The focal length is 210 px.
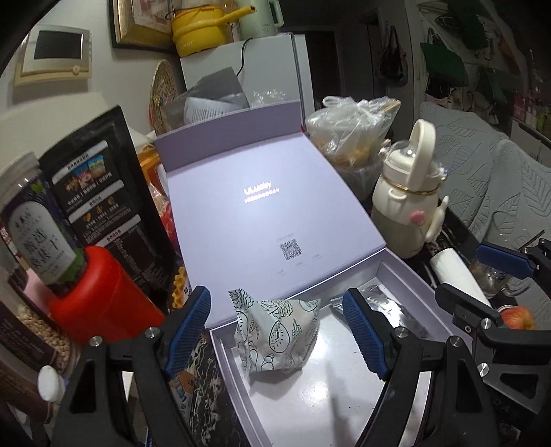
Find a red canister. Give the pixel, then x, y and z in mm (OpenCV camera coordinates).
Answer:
(100, 292), at (-147, 51, 129)

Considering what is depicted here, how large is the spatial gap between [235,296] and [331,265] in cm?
11.5

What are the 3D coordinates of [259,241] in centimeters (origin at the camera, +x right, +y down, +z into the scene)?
(-1.6, 1.0, 22.7)

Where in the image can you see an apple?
[517, 316]

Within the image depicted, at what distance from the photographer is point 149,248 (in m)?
0.242

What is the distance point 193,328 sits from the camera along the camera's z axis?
86 millimetres

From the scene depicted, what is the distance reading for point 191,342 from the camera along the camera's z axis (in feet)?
0.270

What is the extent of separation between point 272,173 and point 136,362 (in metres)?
0.255

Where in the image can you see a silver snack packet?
(389, 306)

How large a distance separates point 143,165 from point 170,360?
420 millimetres

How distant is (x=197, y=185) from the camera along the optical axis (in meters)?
0.258

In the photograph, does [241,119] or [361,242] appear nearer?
[361,242]

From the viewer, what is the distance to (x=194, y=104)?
35.2cm

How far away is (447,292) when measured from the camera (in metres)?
0.095

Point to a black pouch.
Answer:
(103, 186)

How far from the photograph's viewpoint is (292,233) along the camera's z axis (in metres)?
0.233

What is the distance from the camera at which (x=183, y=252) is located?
0.217 meters

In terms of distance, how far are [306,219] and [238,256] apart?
0.088m

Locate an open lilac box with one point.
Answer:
(406, 275)

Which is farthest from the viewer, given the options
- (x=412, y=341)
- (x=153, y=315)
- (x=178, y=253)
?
(x=178, y=253)

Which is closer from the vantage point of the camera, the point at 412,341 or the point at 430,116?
the point at 412,341

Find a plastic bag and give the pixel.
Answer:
(351, 131)

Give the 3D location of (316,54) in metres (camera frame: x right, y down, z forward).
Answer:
(0.683, -2.896, 2.483)
